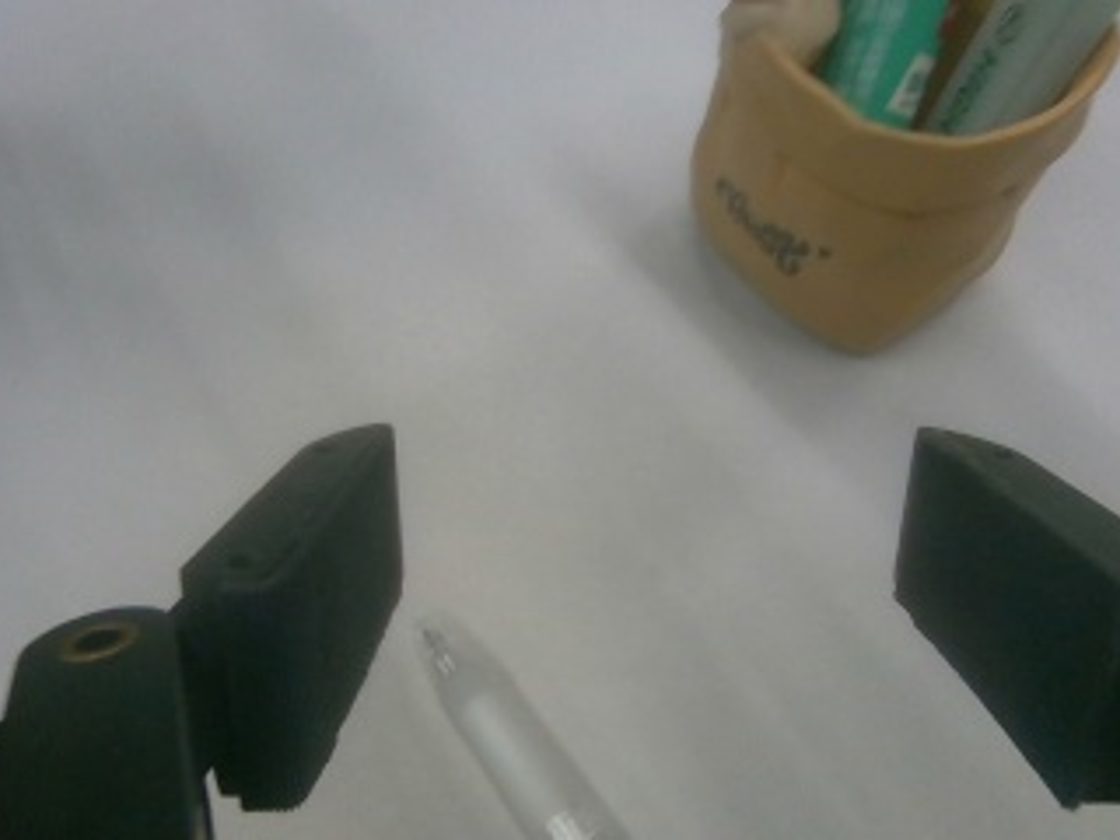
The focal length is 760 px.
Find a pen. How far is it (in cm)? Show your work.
Location: (540, 792)
Opposite edges: (479, 763), (538, 720)
Size in pixels = sqrt((538 - 479)^2 + (763 - 720)^2) = 73 px
Physical size ≈ 1.6 cm
Distance from the camera = focal length * physical size / size in pixels = 760 * 1.6 / 73 = 16.7 cm
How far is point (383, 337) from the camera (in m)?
0.23
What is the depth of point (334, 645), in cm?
7.5
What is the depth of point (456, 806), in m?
0.17
